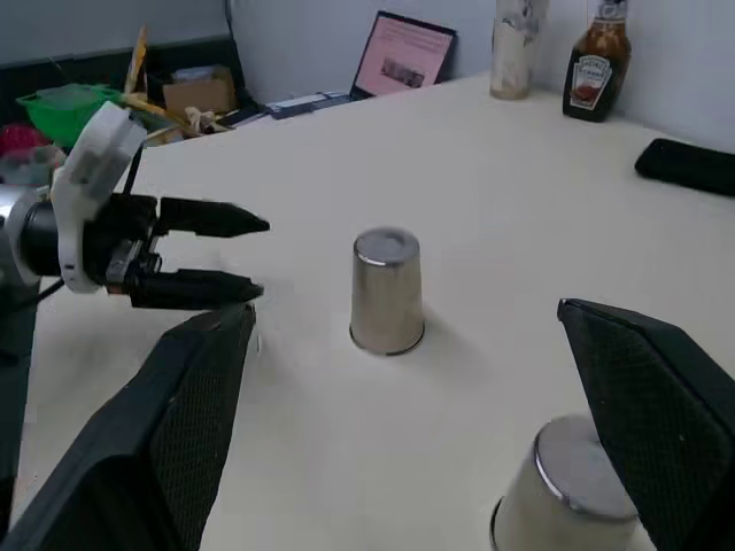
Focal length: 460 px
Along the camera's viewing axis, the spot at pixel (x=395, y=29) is 1.06 meters out.
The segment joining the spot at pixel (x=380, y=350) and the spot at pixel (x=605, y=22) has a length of 0.56 meters.
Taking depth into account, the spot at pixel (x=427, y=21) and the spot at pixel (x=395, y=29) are 0.11 meters apart.
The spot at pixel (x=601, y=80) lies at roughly 0.63 meters from the camera.
